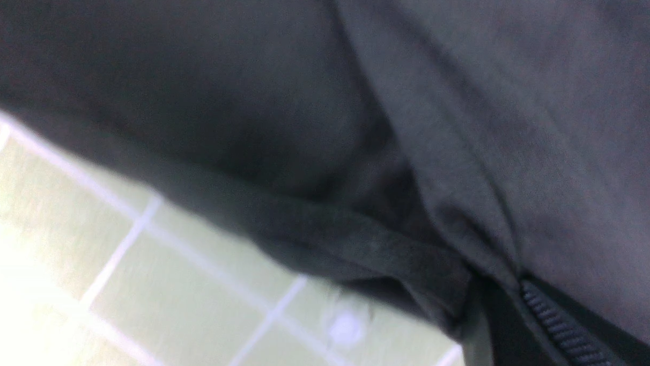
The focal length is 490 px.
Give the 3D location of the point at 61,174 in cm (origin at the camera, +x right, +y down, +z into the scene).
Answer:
(-7.5, -0.3, 14.1)

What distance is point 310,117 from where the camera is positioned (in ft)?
0.427

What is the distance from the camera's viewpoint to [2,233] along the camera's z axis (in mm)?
148

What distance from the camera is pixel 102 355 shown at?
0.502 feet

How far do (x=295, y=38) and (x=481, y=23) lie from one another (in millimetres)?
47

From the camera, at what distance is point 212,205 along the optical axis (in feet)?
0.445

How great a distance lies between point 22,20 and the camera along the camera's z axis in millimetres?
130

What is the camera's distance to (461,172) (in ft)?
0.417

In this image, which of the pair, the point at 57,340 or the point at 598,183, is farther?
the point at 57,340

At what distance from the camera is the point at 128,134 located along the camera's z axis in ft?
0.445

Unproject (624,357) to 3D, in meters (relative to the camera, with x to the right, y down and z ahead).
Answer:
(0.048, 0.028, 0.077)

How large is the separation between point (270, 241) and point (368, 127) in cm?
4.1

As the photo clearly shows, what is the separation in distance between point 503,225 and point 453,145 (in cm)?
2.4

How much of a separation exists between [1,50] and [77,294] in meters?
0.072

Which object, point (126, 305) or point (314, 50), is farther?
point (126, 305)

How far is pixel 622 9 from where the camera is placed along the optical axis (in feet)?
0.390

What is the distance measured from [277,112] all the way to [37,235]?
0.269ft

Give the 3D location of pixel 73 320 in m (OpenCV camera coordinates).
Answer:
(-0.078, 0.042, 0.151)

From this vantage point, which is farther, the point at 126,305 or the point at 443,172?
the point at 126,305

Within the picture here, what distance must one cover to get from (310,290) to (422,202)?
0.135 ft

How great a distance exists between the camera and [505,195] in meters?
0.127
